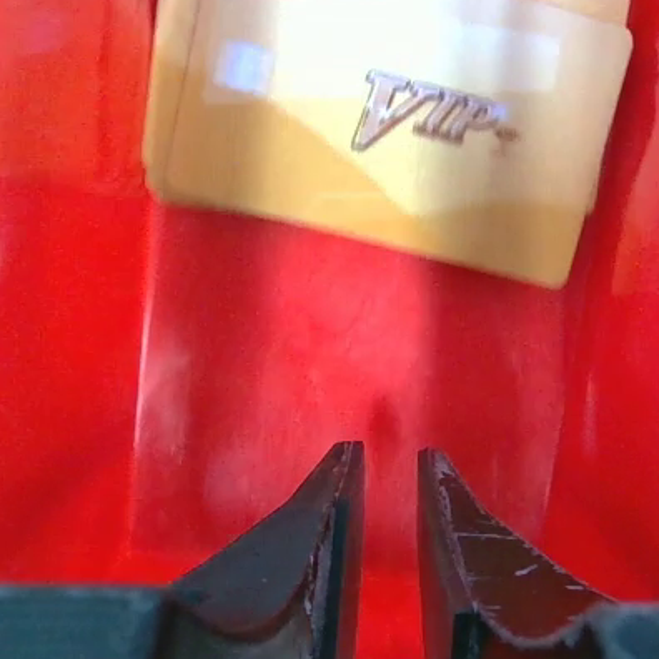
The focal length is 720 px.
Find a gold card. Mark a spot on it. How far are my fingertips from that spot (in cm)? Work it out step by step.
Where the fingertips would meet: pixel (384, 468), depth ≈ 14.9 cm
Gold card: pixel (395, 104), depth ≈ 14.1 cm
Forward = object depth − fingertip depth = 14.1 − 14.9 = -0.8 cm
Right of the fingertips ≈ 0.2 cm
Down from the fingertips ≈ -7.2 cm
Distance = √(forward² + right² + down²) = √((-0.8)² + 0.2² + (-7.2)²) = 7.2 cm
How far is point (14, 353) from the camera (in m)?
0.10
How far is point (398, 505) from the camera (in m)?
0.16
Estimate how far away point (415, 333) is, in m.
0.16
